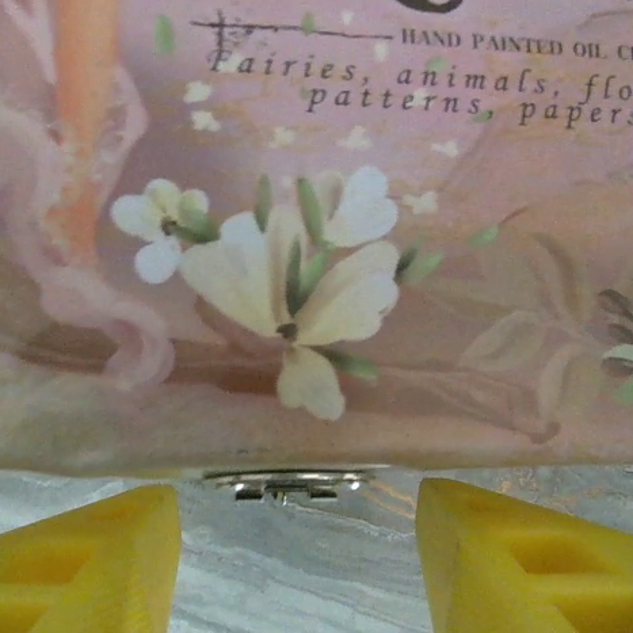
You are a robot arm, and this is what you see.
fingertip-to-pink floral box at [185, 225] displacement ... Left 14 millimetres, up 53 millimetres, back 6 millimetres
